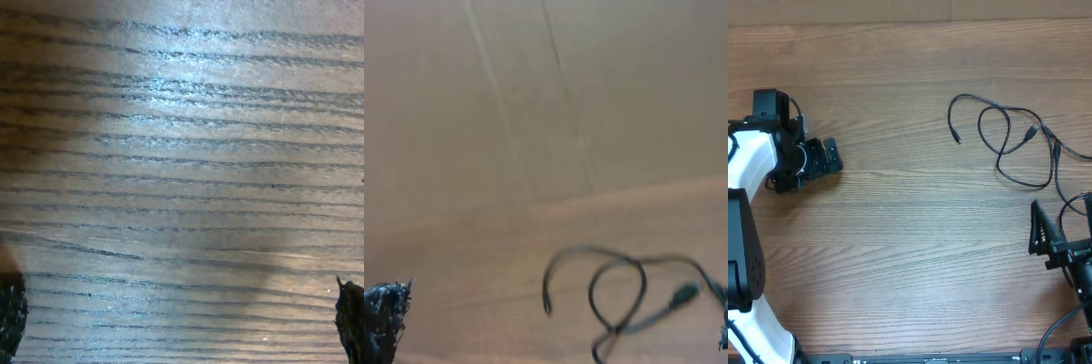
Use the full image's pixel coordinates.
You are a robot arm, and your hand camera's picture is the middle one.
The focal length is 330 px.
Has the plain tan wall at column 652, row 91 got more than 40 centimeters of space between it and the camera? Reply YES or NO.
YES
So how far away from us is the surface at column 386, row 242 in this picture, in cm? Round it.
about 77 centimeters
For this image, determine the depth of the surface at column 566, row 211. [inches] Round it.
about 25 inches
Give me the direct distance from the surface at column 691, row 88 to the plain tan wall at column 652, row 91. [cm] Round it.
about 6 centimeters
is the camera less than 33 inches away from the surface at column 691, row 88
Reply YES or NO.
YES
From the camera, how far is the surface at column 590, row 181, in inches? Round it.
about 26 inches
